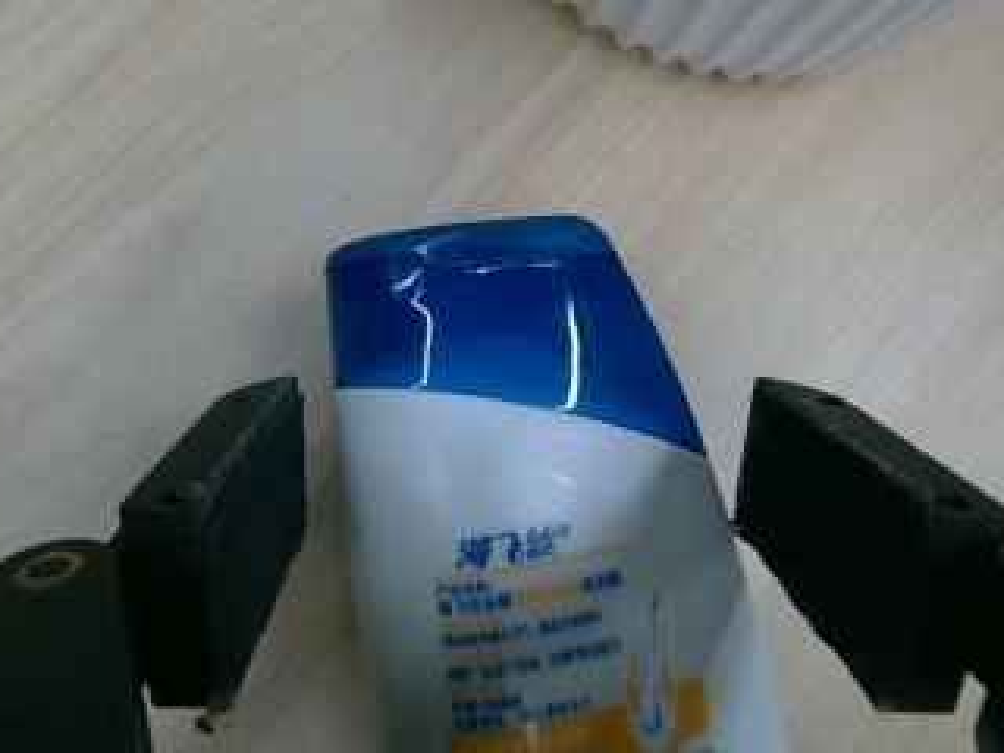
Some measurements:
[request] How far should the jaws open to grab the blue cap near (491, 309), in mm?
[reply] 25
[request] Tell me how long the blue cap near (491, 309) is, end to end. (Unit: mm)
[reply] 47
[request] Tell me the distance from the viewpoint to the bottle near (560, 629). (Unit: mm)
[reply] 84
